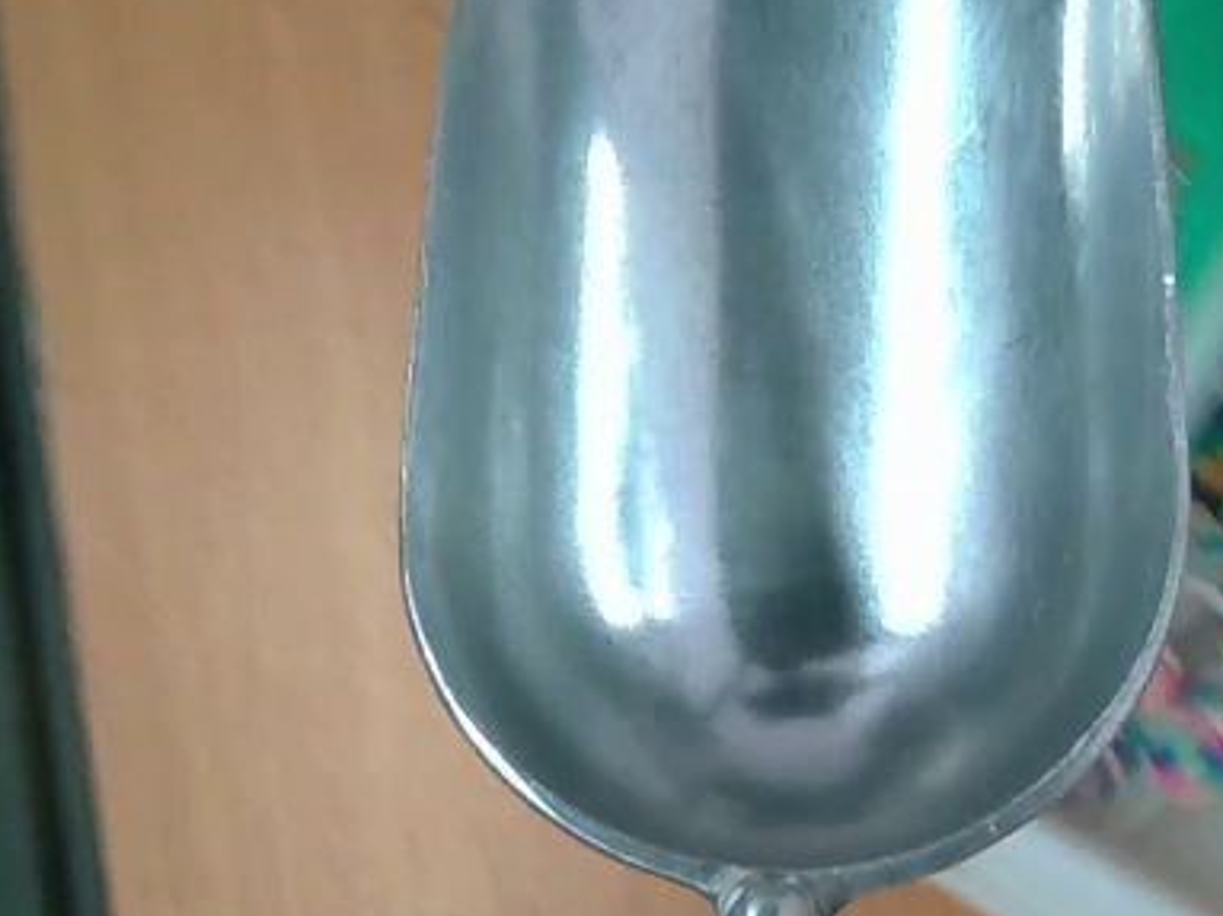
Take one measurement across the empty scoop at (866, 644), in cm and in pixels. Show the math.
Actual size ≈ 5.5 cm
Edge pixels: (419, 644), (1157, 644)
Apparent size = 1157 - 419 = 738 px
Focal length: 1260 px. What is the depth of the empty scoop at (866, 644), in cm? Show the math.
Distance from the camera = focal length · actual size / apparent size = 1260 · 5.5 / 738 = 9.4 cm
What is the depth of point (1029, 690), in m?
0.096
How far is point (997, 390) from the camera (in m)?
0.102
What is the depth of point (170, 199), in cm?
34.0
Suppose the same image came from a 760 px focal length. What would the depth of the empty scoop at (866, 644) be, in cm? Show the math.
Distance from the camera = focal length · actual size / apparent size = 760 · 5.5 / 738 = 5.7 cm
